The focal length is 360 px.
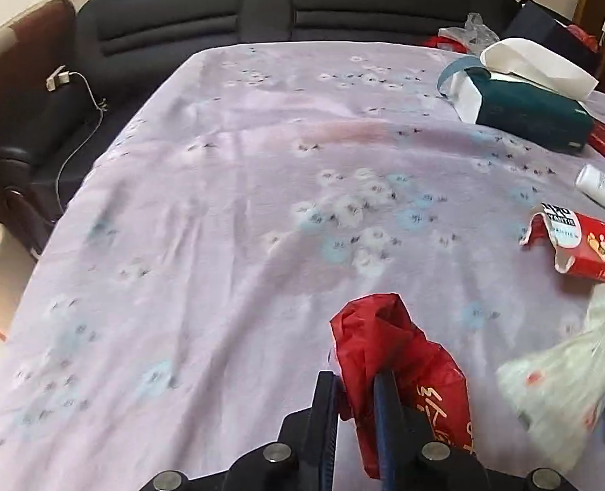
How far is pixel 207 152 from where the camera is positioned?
32.1 cm

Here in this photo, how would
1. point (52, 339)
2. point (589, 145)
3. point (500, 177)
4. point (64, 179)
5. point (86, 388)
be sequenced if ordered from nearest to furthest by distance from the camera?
1. point (86, 388)
2. point (52, 339)
3. point (500, 177)
4. point (589, 145)
5. point (64, 179)

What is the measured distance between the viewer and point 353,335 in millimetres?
119

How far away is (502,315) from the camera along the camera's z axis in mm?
198

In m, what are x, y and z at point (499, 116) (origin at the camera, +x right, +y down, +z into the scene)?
(0.188, -0.135, 0.300)

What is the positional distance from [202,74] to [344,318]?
456 millimetres

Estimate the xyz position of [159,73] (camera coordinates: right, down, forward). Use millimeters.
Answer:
(-586, -694, 1236)

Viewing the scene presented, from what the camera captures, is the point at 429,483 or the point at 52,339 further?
the point at 52,339

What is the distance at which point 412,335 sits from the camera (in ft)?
0.416

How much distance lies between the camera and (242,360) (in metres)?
0.191

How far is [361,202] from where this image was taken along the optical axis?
266 millimetres

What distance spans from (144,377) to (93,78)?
1.590m

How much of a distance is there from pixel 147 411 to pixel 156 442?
0.019 meters

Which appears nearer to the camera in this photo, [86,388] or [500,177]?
[86,388]

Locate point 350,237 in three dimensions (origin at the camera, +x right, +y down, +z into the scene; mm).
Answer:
(32, -5, 244)

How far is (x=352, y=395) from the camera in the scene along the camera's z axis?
109 millimetres

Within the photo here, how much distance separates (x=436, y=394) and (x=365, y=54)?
499 millimetres

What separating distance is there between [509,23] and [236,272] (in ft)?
4.569

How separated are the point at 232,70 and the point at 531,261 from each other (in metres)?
0.438

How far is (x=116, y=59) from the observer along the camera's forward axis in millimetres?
1222

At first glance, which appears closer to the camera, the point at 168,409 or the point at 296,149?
the point at 168,409

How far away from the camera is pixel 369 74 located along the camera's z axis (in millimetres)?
424

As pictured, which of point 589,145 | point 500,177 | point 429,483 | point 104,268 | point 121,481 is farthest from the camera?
point 589,145
